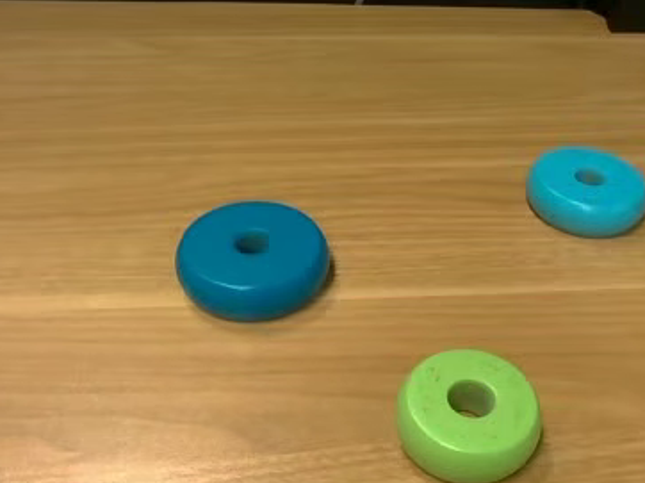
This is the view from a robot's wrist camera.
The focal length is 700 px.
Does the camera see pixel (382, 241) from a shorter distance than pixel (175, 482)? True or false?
false
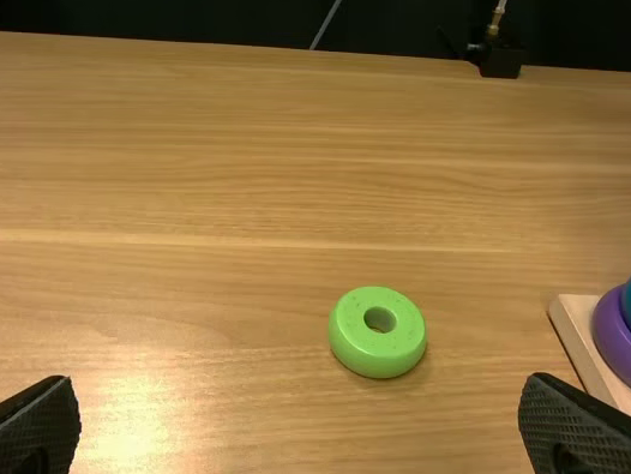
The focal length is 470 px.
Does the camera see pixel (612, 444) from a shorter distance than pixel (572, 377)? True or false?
true
